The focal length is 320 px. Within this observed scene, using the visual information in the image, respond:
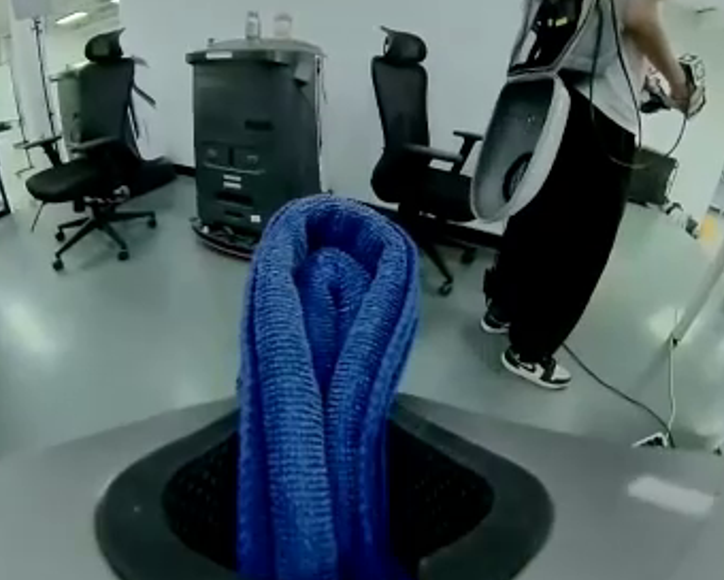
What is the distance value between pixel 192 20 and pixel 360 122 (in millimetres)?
1488

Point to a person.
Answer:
(593, 129)

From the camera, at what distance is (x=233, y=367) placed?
1.102 meters

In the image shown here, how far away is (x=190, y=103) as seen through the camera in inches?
76.51

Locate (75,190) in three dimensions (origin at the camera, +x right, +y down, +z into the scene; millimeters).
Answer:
(-1388, -441, 1153)

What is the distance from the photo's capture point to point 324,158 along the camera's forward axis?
1967 mm

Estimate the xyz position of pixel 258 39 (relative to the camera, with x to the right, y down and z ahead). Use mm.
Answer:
(-453, -1143, 1152)

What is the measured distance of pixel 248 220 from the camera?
149.6cm

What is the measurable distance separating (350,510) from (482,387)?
123.2 cm

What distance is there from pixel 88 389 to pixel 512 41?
245.1cm

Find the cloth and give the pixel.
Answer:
[324,406]

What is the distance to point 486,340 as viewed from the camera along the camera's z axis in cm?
137.5

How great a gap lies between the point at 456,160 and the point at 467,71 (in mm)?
741

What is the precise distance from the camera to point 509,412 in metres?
1.111

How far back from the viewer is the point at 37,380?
849 mm

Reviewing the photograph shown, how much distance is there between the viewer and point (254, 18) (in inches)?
44.24

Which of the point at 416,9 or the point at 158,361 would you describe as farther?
the point at 416,9

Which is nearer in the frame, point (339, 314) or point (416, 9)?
point (339, 314)
